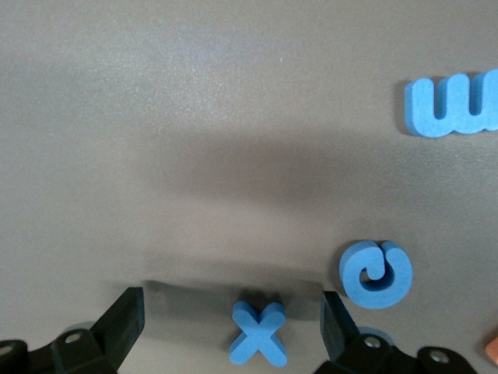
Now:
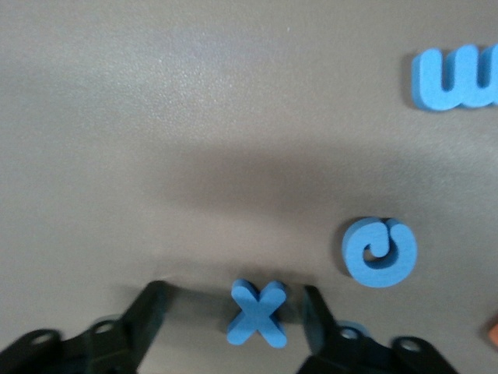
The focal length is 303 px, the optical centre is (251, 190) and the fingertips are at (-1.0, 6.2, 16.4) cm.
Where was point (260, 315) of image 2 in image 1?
[261, 336]
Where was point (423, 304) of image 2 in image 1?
[420, 322]
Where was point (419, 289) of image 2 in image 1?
[416, 308]
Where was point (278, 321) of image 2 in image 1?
[278, 341]
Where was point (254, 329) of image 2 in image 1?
[256, 350]
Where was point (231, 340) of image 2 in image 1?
[233, 359]
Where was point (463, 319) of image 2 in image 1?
[460, 335]
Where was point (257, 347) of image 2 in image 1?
[259, 366]
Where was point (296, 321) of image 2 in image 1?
[295, 341]
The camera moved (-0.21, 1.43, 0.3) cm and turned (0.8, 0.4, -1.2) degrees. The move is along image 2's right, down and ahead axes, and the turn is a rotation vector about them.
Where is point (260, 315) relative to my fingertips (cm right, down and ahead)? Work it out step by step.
Same point in image 1: (261, 336)
Lens distortion: small
With the camera's turn undone = (261, 336) rotated by (-0.8, -0.4, 1.2) degrees = (256, 341)
Disparity in y = 341 − 315 = 26 px
Pixels from centre = 341 − 190 = 151 px
Depth = (focal length × move down − pixels from centre × move ahead) ÷ disparity = (303 × 1.43 − 151 × 0.3) ÷ 26 = (433.29 − 45.3) ÷ 26 = 387.99 ÷ 26 = 14.9 cm
Right of the camera = (x − centre x) × depth ÷ focal length = (260 − 251) × 14.9 ÷ 303 = 0.4 cm
Down from the camera = (y − centre y) × depth ÷ focal length = (315 − 190) × 14.9 ÷ 303 = 6.1 cm
From the fingertips = (right, down, depth) − fingertips = (0.4, 6.1, 14.9) − (-1.0, 6.2, 16.4) = (1.4, -0.1, -1.5) cm
Would the fingertips close on that exact spot? yes
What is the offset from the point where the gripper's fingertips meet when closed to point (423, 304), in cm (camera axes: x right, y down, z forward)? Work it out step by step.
Same point in image 1: (420, 322)
Lens distortion: small
With the camera's turn undone = (420, 322) rotated by (-0.8, -0.4, 1.2) degrees = (415, 330)
Disparity in y = 330 − 304 = 26 px
Pixels from centre = 330 − 190 = 140 px
Depth = (focal length × move down − pixels from centre × move ahead) ÷ disparity = (303 × 1.43 − 140 × 0.3) ÷ 26 = (433.29 − 42) ÷ 26 = 391.29 ÷ 26 = 15.0 cm
Right of the camera = (x − centre x) × depth ÷ focal length = (423 − 251) × 15.0 ÷ 303 = 8.5 cm
Down from the camera = (y − centre y) × depth ÷ focal length = (304 − 190) × 15.0 ÷ 303 = 5.6 cm
From the fingertips = (right, down, depth) − fingertips = (8.5, 5.6, 15.0) − (-1.0, 6.2, 16.4) = (9.5, -0.6, -1.4) cm
Would the fingertips close on that exact spot? no
